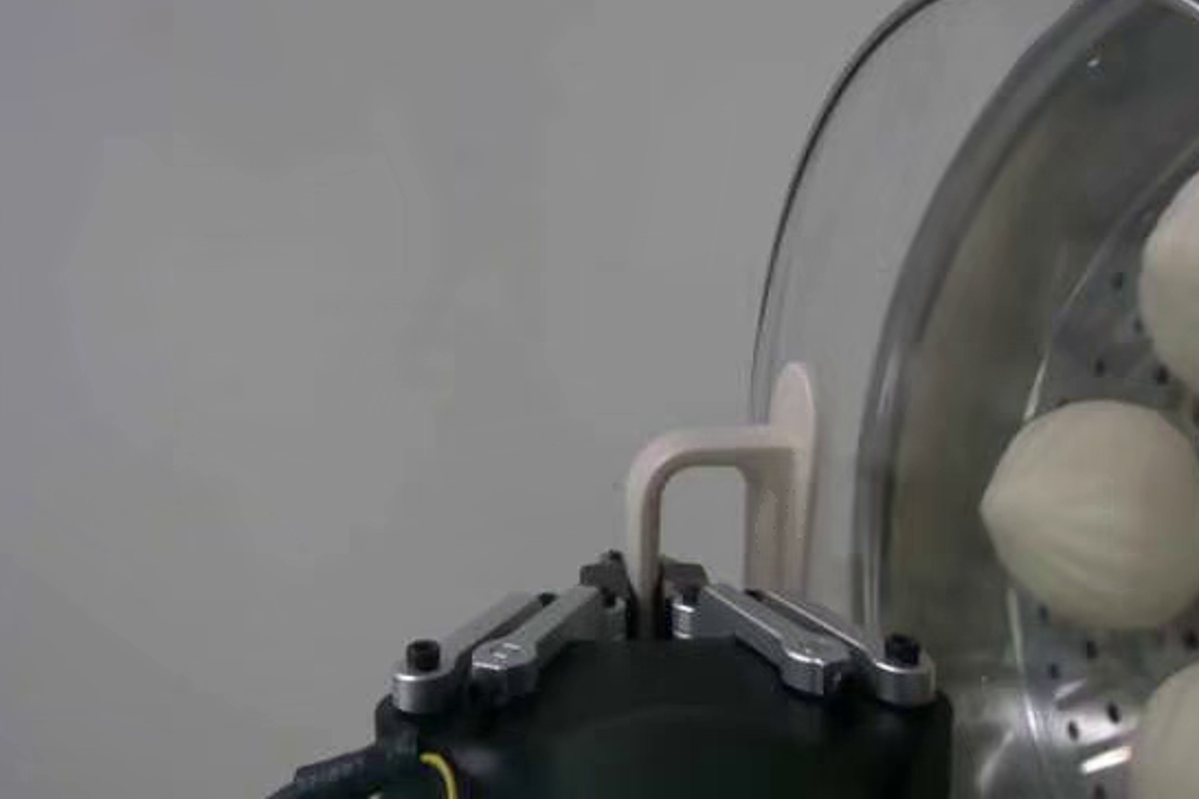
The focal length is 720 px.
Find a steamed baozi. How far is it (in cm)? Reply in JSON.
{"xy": [1101, 516], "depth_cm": 23.1}
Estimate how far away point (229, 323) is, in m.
0.521
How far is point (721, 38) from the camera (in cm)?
50.4
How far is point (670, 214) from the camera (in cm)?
51.5
